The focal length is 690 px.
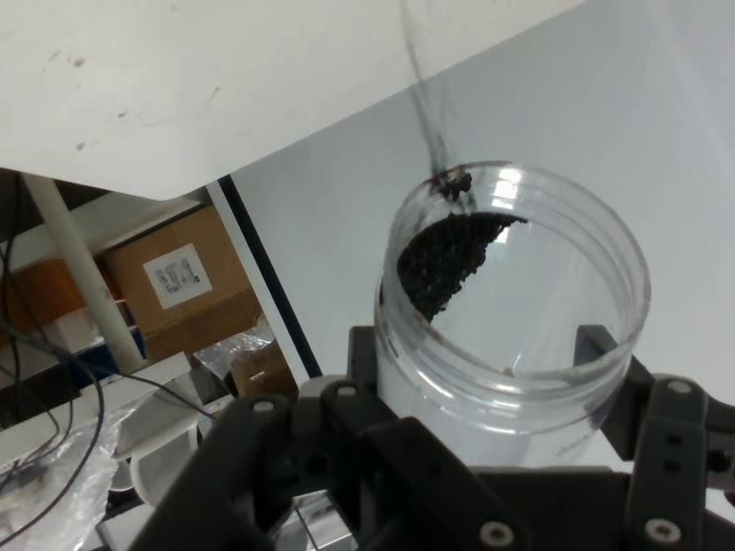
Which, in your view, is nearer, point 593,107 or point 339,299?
point 593,107

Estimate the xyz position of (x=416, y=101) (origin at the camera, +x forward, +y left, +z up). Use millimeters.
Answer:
(1053, -73, 263)

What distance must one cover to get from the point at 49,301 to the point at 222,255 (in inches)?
11.49

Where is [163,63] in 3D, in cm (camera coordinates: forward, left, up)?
(42.2, 12.3, 12.7)

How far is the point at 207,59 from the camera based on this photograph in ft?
1.457

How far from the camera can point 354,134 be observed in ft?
3.522

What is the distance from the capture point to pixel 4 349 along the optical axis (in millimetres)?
1160

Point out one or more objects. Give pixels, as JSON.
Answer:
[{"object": "jar", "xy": [510, 302]}]

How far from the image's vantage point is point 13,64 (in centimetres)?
34.5

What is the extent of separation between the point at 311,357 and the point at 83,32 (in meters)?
0.593

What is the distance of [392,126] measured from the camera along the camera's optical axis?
1.060 metres

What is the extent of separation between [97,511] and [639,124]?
149.1 centimetres

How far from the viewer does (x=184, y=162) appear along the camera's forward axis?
642 millimetres

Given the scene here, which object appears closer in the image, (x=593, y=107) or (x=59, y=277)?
(x=593, y=107)

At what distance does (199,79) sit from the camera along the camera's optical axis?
0.470m

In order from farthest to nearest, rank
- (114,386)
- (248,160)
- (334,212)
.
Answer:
(334,212), (114,386), (248,160)

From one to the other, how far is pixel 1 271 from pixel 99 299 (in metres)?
0.194

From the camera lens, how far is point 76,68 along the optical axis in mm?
379
